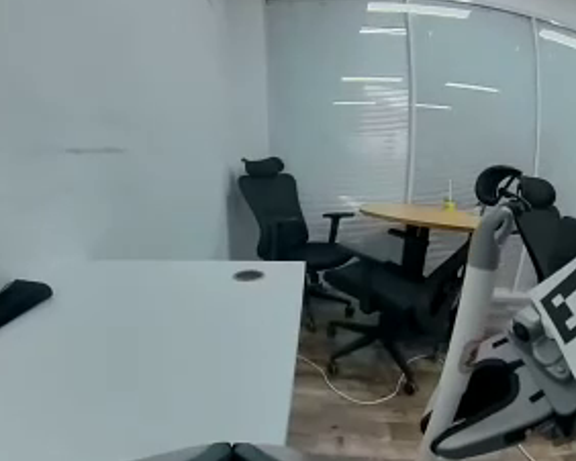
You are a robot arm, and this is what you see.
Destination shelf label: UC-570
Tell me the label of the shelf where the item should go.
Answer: The item should go to the shelf labelled UC-570.
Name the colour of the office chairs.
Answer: The office chairs are black.
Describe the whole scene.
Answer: This is an indoor office space with an empty-looking desk in the foreground and black office chairs around a table behind it. Frosted glass panels run along the back, and part of a robotic device with a black-and-white marker is visible on the right. A cable lies on the wood-look floor.
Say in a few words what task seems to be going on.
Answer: Robot arm working at a desk.
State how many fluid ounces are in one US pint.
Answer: There are 16 US fluid ounces in one US pint.
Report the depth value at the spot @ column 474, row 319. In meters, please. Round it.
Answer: Approximately 0.2 m
